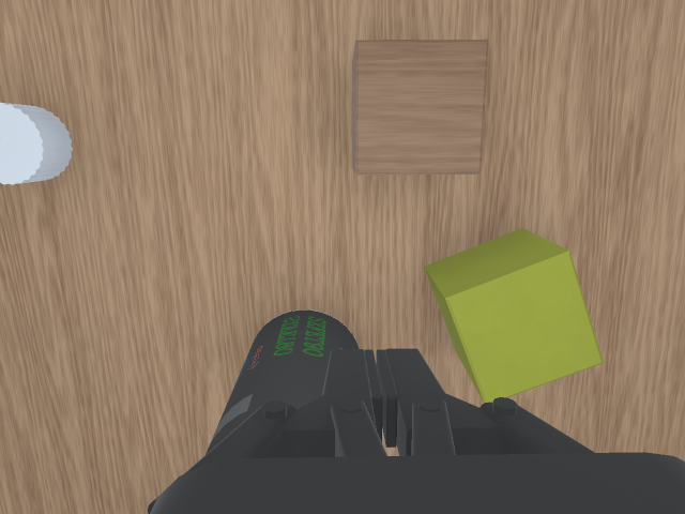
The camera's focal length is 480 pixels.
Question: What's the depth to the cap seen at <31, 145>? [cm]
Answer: 23.2 centimetres

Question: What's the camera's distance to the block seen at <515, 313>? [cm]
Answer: 21.9 centimetres

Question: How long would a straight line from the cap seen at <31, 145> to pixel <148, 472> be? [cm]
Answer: 20.8 centimetres

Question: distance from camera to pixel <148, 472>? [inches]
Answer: 12.1 inches

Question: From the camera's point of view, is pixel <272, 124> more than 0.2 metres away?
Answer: Yes

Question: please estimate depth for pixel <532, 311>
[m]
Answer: 0.219 metres

